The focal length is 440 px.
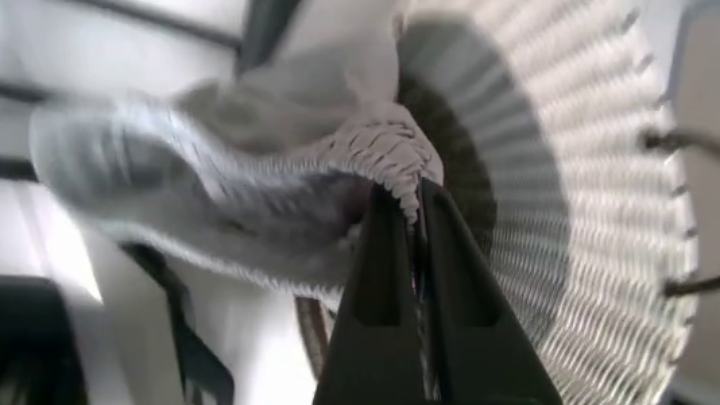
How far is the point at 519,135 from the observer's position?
0.513 m

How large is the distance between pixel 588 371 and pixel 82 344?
1.613ft

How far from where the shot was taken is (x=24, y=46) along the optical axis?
59.1 centimetres

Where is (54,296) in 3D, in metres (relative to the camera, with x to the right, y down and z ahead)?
(-0.283, 0.087, 0.410)

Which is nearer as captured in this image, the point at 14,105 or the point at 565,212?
the point at 565,212

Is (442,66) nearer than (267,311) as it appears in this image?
Yes

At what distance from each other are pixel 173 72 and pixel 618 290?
63.7cm

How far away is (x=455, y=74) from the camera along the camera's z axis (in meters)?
0.539

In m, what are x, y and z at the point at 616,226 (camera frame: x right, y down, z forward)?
(0.249, 0.023, 0.417)

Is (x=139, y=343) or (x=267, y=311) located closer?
(x=139, y=343)

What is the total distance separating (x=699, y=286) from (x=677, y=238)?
42 mm

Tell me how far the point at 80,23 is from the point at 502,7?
55.8cm

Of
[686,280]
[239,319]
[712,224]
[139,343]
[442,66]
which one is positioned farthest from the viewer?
[712,224]

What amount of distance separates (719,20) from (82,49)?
1.180 m

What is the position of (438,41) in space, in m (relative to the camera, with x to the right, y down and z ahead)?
(0.089, -0.183, 0.495)

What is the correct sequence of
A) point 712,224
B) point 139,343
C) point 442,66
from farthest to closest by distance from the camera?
1. point 712,224
2. point 442,66
3. point 139,343

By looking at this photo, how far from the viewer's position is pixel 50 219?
0.398m

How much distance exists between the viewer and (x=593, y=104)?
393mm

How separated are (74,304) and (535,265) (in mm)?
501

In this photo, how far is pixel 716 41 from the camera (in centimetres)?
88.3

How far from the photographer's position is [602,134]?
399 mm

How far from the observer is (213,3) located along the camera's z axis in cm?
65.5

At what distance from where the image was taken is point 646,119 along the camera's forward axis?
0.350m
